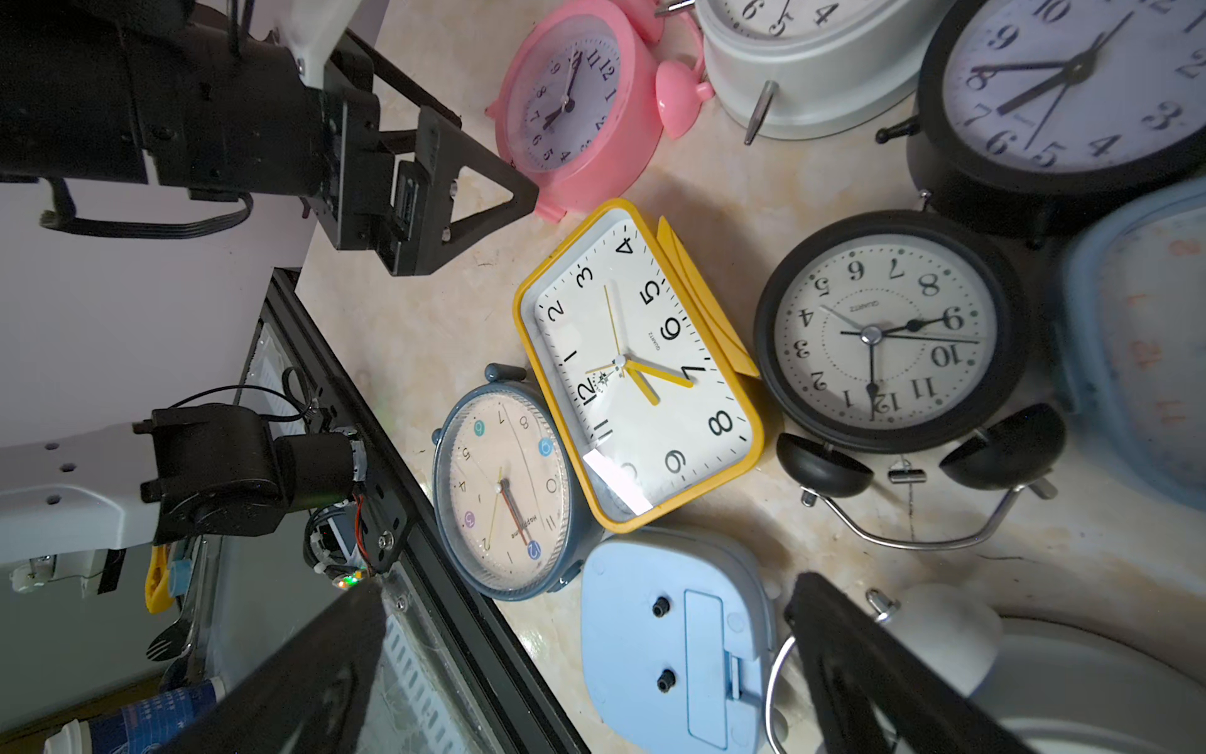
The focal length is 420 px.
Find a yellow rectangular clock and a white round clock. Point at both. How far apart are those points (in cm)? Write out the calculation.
Yellow rectangular clock: at (642, 365), depth ≈ 22.1 cm
White round clock: at (810, 64), depth ≈ 17.5 cm
Offset across the image ≈ 13.3 cm
Depth offset = 22.1 − 17.5 = 4.6 cm
Distance = √(offset across the image² + depth offset²) = √(13.3² + 4.6²) = 14.1 cm
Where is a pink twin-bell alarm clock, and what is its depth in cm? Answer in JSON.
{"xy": [588, 100], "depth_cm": 26.4}
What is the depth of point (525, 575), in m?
0.26
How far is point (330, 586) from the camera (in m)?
0.43
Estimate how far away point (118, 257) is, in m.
0.46
